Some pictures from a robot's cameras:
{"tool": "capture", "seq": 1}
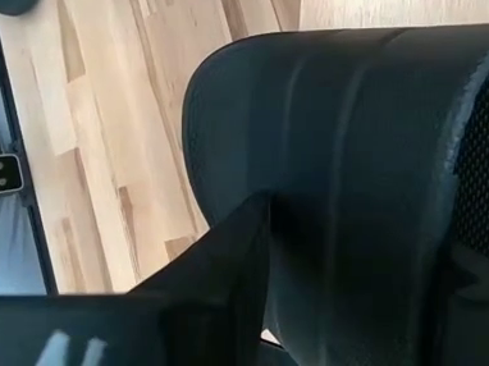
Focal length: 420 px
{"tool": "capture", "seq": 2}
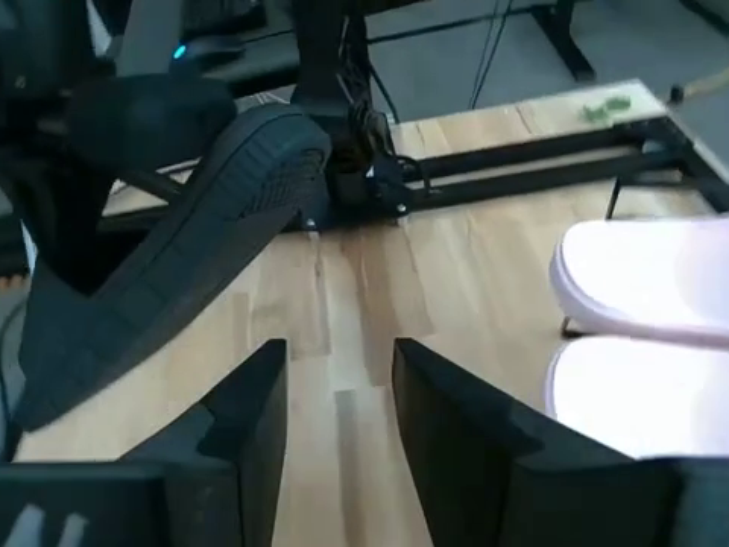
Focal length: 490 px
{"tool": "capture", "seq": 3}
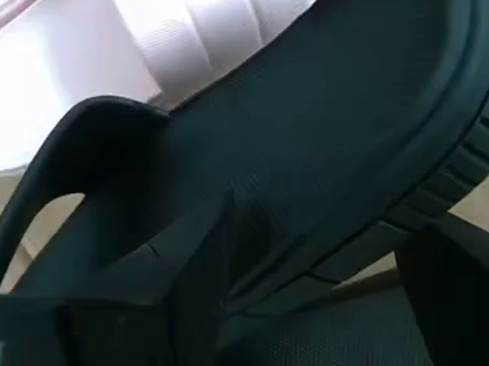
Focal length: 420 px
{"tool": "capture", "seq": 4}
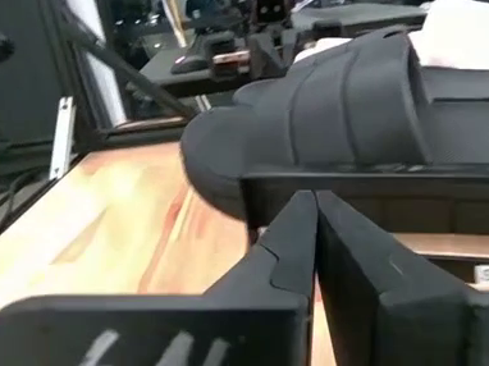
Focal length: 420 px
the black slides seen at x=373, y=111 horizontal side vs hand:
Right
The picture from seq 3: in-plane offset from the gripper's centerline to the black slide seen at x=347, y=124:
Right 0.2 inches / up 0.9 inches
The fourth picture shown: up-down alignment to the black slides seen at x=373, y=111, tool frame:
Up 0.4 inches
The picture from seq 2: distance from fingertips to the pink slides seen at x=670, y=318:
8.8 inches
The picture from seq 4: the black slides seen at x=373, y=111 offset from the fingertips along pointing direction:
2.1 inches
